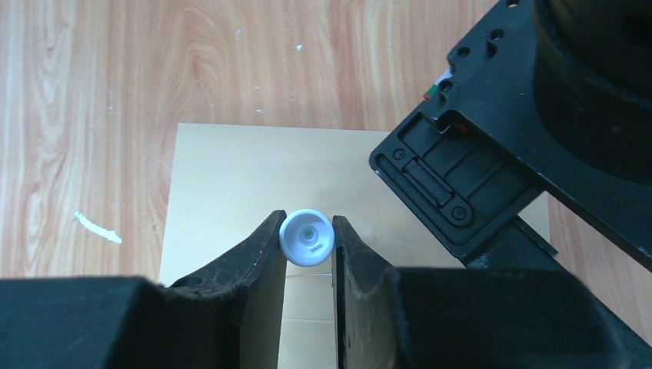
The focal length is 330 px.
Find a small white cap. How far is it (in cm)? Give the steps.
Pixel: (306, 234)
Endpoints: (306, 209), (306, 266)
Apparent size = 266 − 209 = 57 px
True size ≈ 2.1 cm
Distance = focal length × true size / apparent size = 330 × 2.1 / 57 = 12.2 cm
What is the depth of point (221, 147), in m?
0.196
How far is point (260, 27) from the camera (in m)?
0.207
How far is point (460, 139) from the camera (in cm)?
11.2
